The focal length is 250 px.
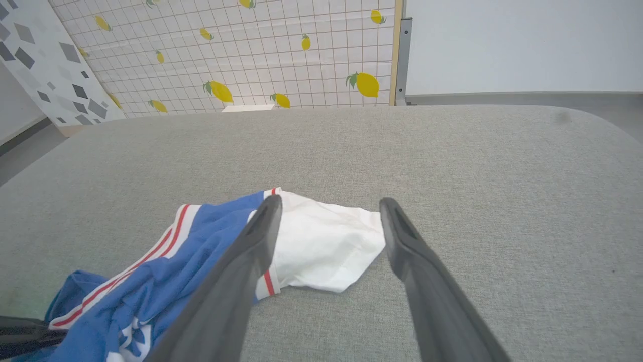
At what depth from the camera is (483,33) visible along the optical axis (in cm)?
77.9

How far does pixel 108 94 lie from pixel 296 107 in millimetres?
830

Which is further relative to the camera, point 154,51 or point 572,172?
point 154,51

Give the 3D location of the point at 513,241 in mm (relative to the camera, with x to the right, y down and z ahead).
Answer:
(172, 54, 216)

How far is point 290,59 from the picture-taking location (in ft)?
2.620

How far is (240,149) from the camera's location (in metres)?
0.348

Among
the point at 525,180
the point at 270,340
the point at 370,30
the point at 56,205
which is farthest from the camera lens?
the point at 370,30

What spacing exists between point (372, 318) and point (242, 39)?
864mm

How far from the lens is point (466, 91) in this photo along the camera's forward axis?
3.000 feet

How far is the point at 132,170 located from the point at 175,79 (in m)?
0.746

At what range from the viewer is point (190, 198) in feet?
0.928

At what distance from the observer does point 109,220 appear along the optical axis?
0.885 ft

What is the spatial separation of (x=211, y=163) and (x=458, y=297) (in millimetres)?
326

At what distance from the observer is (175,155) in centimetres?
35.1

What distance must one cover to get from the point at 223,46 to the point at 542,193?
35.67 inches

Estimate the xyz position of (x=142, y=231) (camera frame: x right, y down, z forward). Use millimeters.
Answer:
(-184, 53, 250)

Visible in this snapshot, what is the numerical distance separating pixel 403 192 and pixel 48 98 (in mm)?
1637

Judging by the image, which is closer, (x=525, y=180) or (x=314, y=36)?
(x=525, y=180)

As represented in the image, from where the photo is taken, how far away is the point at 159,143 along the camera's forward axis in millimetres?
388

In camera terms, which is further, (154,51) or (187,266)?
(154,51)

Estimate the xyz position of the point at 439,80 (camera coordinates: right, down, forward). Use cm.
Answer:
(44.0, -36.9, 90.4)

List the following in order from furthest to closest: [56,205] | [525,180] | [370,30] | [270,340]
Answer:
[370,30], [56,205], [525,180], [270,340]

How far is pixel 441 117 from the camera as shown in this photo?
1.209ft
